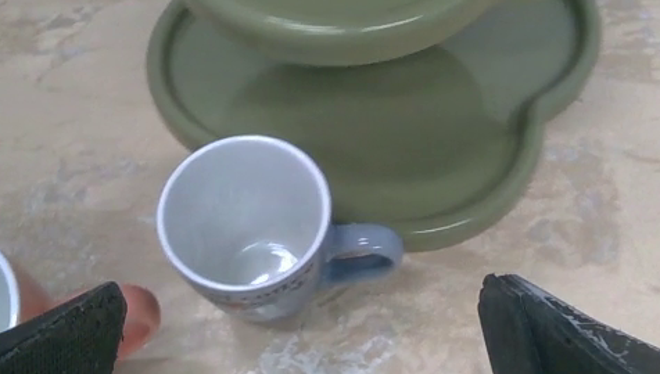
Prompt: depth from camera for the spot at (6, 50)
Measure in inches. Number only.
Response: 15.6

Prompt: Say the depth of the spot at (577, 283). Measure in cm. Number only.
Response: 30.6

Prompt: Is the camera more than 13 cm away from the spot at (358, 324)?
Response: Yes.

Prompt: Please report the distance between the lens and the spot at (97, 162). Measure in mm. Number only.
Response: 353

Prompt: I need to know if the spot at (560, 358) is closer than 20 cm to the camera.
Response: Yes.

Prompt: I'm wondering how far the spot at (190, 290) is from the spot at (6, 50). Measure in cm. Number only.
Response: 21.8

